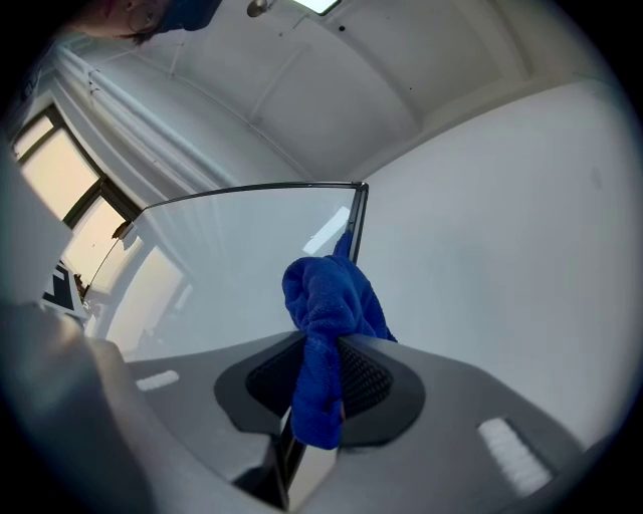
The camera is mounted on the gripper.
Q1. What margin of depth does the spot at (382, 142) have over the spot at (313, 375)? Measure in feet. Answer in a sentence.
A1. The difference in camera distance, the spot at (382, 142) minus the spot at (313, 375), is 3.9 ft.

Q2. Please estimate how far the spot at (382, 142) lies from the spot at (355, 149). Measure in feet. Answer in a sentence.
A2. The spot at (355, 149) lies at a distance from the spot at (382, 142) of about 1.0 ft.

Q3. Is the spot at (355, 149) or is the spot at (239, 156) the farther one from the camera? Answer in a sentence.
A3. As for the spot at (355, 149) and the spot at (239, 156), the farther away is the spot at (355, 149).

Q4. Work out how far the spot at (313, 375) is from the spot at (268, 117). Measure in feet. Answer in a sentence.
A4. distance from the spot at (313, 375) to the spot at (268, 117) is roughly 6.9 ft

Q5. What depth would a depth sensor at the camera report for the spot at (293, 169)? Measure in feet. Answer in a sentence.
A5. The distance between the lens and the spot at (293, 169) is 5.4 ft.

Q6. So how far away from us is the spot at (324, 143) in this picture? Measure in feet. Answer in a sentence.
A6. The spot at (324, 143) lies at roughly 4.7 ft from the camera.

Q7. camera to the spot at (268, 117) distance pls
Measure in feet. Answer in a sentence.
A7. The spot at (268, 117) lies at roughly 4.3 ft from the camera.

